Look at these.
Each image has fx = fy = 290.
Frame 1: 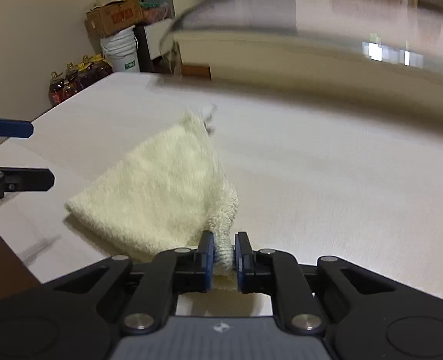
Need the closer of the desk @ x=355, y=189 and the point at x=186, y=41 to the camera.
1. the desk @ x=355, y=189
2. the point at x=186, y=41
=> 1
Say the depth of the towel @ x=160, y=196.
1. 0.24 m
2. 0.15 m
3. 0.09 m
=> 1
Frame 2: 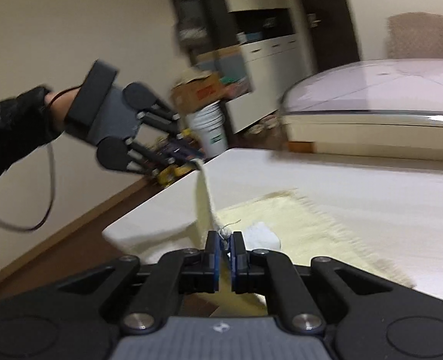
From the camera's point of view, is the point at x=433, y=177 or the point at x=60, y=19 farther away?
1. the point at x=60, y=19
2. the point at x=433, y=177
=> 1
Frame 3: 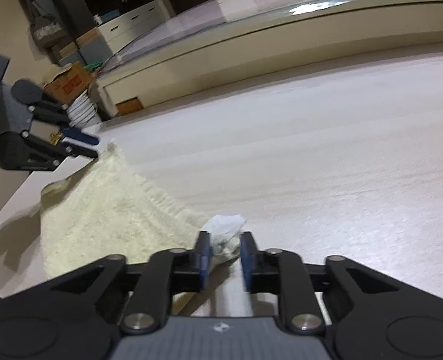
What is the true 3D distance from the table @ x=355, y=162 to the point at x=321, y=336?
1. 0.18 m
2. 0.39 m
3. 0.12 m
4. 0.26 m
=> 1
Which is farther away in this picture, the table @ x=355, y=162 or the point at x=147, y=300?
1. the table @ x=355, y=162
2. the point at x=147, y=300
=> 1
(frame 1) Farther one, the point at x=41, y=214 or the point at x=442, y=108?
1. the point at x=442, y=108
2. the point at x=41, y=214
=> 1
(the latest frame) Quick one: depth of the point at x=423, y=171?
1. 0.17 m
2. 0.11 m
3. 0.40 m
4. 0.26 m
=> 1
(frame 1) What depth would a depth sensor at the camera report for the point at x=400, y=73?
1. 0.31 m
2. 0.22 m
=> 1
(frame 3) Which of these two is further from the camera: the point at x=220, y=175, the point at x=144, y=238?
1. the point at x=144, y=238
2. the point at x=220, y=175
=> 2
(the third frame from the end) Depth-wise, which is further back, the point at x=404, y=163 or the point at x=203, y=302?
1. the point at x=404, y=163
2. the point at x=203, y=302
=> 1
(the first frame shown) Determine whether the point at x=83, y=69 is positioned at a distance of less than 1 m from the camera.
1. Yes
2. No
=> 2
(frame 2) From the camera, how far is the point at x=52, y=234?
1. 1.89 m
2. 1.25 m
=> 1
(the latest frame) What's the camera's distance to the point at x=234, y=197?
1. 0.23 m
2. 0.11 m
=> 1
